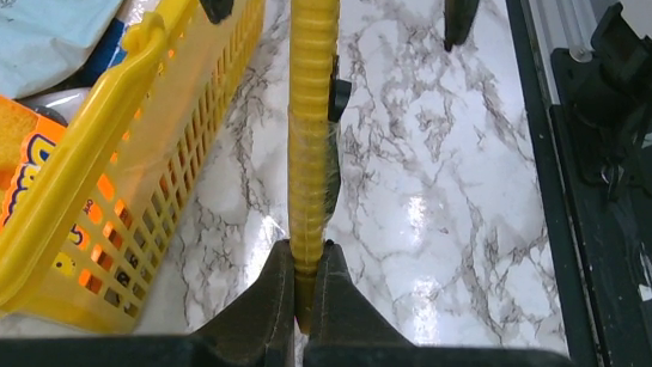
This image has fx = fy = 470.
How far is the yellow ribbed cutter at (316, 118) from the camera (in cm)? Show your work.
Physical span ≈ 1.1 cm
Edge pixels: (289, 118), (339, 118)
Span in pixels = 339 − 289 = 50 px
Distance from the camera = focal length × physical span ÷ span in pixels = 470 × 1.1 ÷ 50 = 10.3 cm
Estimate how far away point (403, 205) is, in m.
0.477
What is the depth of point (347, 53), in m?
0.569
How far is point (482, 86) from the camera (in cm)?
56.5
